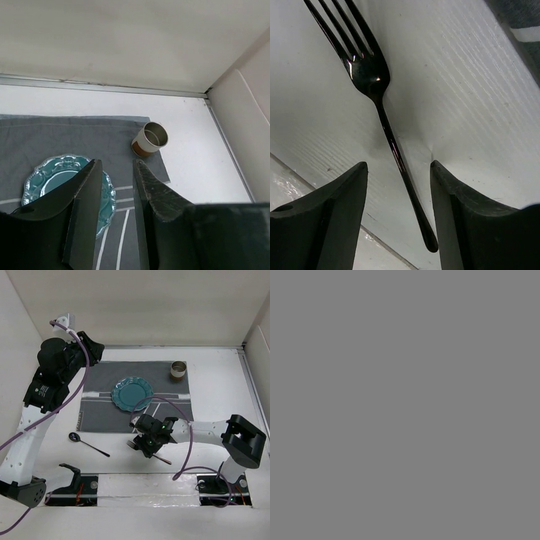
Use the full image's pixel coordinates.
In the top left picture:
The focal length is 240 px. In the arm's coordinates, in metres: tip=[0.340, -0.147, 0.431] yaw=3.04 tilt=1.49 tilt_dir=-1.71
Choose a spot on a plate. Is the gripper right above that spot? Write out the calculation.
Plate: pixel (49, 180)
Spot straight below the gripper: (31, 255)
Gap right in the picture ≈ 0.011 m
Gap up in the picture ≈ 0.152 m
Picture right, in the arm's axes = (cos(yaw), sin(yaw)) = (cos(3.04), sin(3.04)) = (-0.995, 0.101)
Picture up, in the arm's axes = (-sin(yaw), cos(yaw)) = (-0.101, -0.995)
Move = gap right · picture right + gap up · picture up = 0.011 · (-0.995, 0.101) + 0.152 · (-0.101, -0.995) = (-0.026, -0.150) m
New position = tip + move = (0.340, -0.147) + (-0.026, -0.150) = (0.314, -0.297) m
Distance to move = √((-0.026)² + (-0.150)²) = 0.152 m
Lined up (within 0.02 m)? 0.152 ≥ 0.02, so no
